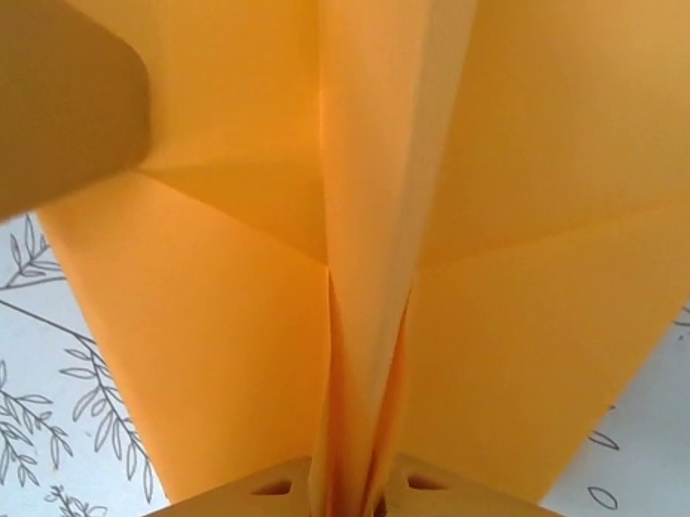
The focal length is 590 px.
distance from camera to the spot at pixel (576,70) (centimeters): 8.8
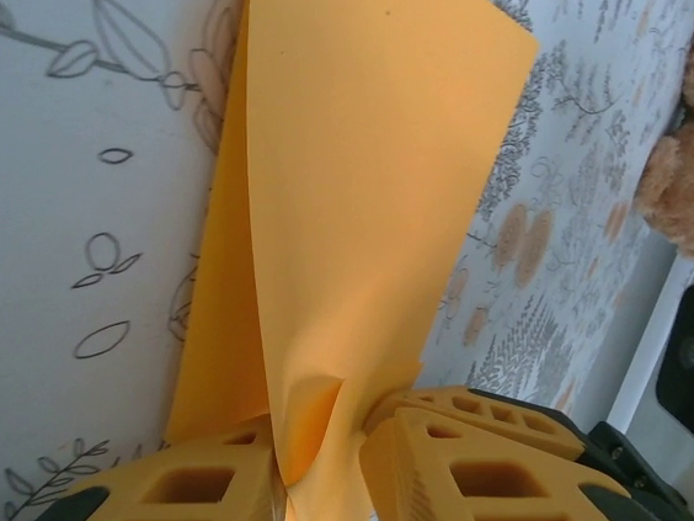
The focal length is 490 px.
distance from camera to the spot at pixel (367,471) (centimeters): 13.7
